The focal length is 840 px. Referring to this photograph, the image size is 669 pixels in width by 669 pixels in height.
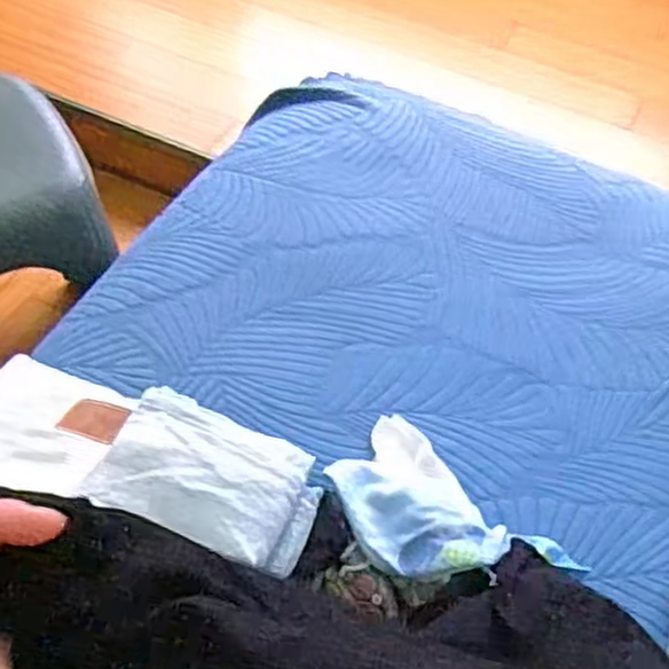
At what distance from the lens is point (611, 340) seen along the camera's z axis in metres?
0.99

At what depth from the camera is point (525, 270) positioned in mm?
1066

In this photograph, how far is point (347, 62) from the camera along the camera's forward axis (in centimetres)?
262.7

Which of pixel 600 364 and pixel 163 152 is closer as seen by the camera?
pixel 600 364

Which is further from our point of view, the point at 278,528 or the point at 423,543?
the point at 423,543

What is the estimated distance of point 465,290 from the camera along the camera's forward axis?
1.04m

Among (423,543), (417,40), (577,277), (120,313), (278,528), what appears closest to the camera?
(278,528)

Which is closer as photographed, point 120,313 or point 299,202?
point 120,313

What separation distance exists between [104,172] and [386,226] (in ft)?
2.75

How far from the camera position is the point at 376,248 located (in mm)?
1061

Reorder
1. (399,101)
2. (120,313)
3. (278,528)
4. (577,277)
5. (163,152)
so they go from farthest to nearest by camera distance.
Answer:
(163,152) → (399,101) → (577,277) → (120,313) → (278,528)

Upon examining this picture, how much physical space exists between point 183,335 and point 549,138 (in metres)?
1.96

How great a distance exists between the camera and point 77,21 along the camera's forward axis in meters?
2.41

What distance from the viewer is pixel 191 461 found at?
0.63m

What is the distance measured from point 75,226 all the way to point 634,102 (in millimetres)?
1910

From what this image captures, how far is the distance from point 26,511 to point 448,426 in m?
0.68

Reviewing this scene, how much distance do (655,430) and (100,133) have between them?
122.3 cm

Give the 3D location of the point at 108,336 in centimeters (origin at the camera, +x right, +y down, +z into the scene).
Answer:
(-24.6, 0.3, 92.5)

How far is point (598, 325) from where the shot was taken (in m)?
1.01

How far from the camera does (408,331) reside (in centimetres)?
98.9

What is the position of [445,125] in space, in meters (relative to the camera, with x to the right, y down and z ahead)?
(0.157, -0.293, 1.224)

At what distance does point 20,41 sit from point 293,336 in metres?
1.80

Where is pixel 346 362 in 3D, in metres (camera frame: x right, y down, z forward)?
(0.014, 0.032, 0.946)
